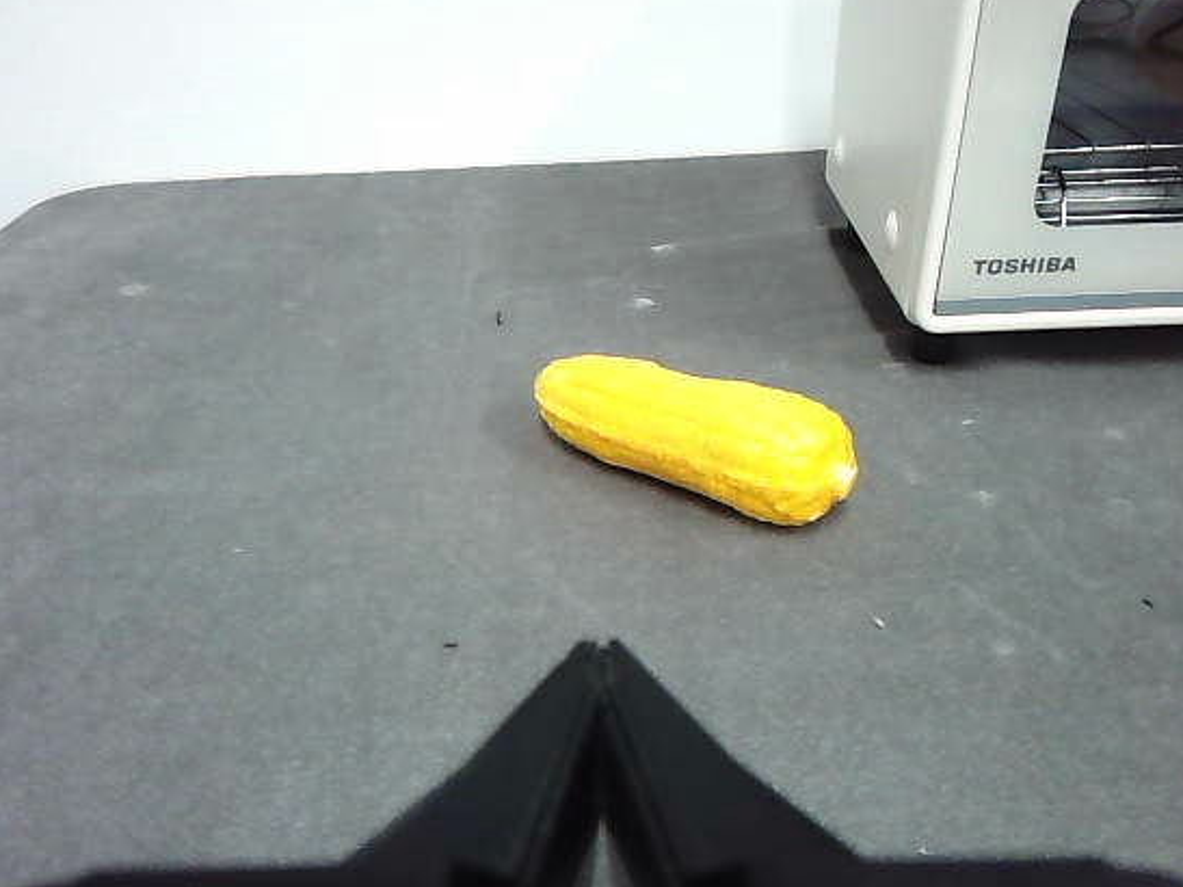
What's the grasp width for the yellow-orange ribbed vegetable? That'd be about 3.9 cm.
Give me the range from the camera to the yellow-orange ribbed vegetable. Roughly 32.7 cm from the viewpoint.
